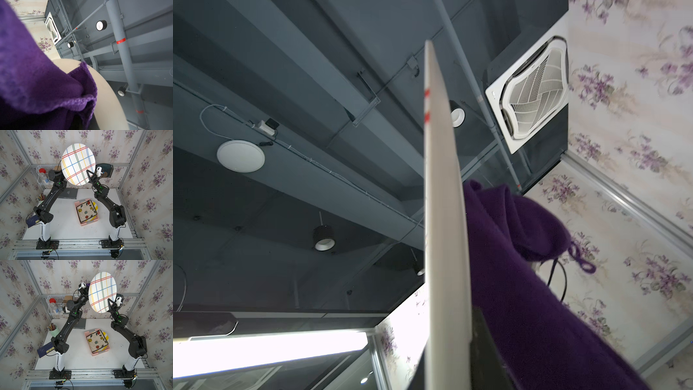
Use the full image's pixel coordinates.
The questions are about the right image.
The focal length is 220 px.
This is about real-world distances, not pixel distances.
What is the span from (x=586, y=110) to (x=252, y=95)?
95.23 inches

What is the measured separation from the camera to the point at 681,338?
0.472 metres

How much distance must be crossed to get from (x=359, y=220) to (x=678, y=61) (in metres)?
2.576

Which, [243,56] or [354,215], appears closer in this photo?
[243,56]

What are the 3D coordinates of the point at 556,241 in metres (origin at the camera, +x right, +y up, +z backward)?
(0.132, -0.046, -0.221)

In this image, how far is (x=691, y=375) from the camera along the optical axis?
462 mm

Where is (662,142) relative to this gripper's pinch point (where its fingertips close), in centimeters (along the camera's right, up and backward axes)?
(49.9, 15.8, -33.7)

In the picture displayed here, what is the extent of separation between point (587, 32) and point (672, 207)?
478mm

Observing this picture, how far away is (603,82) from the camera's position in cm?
46.9

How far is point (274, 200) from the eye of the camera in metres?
2.536

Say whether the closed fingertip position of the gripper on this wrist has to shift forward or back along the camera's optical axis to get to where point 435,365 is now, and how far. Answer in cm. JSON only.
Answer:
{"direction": "back", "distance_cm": 3.7}

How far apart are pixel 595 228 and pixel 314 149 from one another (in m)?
2.277

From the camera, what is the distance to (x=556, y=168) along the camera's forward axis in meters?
0.805

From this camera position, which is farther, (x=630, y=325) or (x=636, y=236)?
(x=636, y=236)

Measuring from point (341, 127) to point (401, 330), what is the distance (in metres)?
2.038

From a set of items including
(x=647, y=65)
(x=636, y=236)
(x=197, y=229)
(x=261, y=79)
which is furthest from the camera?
(x=197, y=229)

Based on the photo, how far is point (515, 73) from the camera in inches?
73.18

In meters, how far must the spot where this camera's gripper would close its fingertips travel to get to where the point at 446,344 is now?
0.037

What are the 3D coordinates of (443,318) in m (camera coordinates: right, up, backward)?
(0.003, -0.033, -0.063)

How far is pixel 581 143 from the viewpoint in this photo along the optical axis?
0.679 m

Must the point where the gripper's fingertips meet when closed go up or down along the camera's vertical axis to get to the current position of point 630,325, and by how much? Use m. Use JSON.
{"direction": "down", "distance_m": 0.286}

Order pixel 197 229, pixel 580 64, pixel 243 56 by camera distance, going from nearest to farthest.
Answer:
pixel 580 64
pixel 243 56
pixel 197 229

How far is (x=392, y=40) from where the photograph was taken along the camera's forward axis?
6.918 ft

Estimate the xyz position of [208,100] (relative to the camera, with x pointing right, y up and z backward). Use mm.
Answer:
(-1364, 543, -1494)

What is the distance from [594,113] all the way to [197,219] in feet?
10.800

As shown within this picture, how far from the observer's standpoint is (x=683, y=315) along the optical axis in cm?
50.0

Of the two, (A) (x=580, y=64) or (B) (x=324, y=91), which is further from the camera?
(B) (x=324, y=91)
